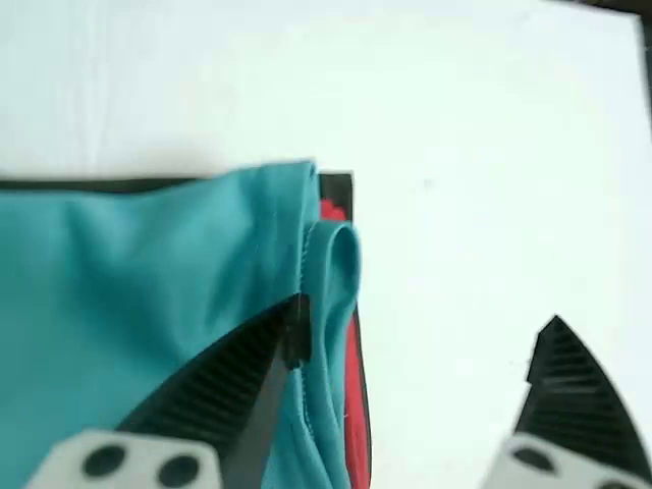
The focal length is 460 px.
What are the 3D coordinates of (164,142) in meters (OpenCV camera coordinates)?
(-0.084, -0.050, 0.224)

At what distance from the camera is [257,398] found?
0.301 feet

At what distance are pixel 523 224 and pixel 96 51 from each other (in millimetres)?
247

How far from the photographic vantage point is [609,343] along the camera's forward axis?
0.909ft

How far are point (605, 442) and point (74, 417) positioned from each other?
0.534 ft

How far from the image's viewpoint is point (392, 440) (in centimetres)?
22.9

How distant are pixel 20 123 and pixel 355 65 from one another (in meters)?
0.169

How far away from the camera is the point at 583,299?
27.8 cm

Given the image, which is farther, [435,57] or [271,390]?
[435,57]

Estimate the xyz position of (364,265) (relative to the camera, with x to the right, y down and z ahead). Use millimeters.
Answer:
(15, 11, 243)

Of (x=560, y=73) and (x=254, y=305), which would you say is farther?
(x=560, y=73)

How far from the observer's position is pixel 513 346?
258 mm

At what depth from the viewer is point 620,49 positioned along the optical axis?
1.074 feet

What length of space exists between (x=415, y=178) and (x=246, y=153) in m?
0.095

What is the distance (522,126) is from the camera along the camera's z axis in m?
0.289

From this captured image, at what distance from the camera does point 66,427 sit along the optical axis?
159 millimetres

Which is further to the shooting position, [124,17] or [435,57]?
[435,57]
